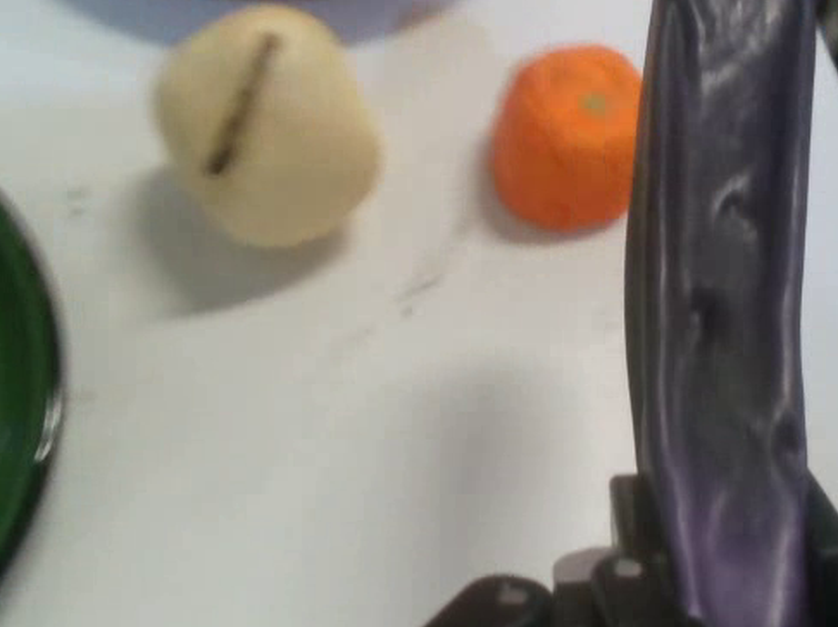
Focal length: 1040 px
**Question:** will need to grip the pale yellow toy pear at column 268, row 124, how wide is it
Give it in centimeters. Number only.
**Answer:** 6.4

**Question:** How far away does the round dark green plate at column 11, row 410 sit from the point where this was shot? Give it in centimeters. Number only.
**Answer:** 33.3

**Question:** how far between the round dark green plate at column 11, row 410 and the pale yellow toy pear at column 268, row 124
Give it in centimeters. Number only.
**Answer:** 12.3

